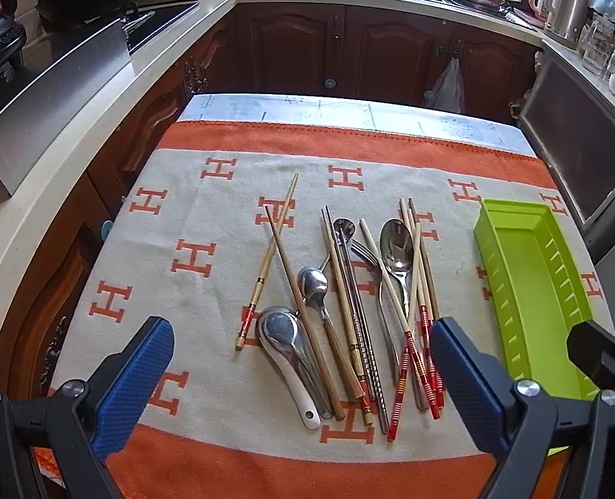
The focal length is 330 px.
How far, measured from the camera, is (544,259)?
36.1 centimetres

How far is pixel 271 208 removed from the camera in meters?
0.399

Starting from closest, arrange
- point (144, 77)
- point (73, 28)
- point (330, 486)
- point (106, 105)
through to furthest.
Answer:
point (330, 486)
point (106, 105)
point (144, 77)
point (73, 28)

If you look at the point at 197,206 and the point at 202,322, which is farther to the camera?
the point at 197,206

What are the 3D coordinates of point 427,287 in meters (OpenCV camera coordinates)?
(0.129, 0.043, 0.339)

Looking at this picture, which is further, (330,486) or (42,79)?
(42,79)

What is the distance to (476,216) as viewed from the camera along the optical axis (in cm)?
40.3

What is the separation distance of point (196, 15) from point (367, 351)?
0.813m

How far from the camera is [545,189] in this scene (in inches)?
17.46

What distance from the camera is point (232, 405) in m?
0.268

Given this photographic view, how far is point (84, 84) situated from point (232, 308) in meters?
0.399

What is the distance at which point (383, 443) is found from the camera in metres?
0.251

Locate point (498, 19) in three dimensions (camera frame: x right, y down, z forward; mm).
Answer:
(681, -783, 802)

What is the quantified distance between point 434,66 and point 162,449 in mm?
1227

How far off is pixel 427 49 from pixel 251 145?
32.95 inches

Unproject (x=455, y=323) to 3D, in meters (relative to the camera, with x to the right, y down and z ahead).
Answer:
(0.051, 0.027, 0.106)

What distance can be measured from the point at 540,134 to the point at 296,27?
35.93 inches

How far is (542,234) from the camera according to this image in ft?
1.212

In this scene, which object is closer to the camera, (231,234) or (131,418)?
(131,418)

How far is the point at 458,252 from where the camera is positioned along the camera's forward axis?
0.369 metres

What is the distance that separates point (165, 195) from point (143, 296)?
0.488 ft

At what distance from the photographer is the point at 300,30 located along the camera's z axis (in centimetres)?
90.1

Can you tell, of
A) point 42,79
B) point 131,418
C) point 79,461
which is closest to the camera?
point 79,461
